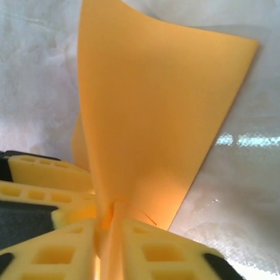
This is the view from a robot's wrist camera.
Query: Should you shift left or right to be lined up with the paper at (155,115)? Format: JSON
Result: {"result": "right"}
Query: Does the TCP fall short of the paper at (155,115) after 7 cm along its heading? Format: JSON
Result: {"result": false}
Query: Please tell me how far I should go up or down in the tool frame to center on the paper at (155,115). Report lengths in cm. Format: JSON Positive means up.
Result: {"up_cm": 3.4}
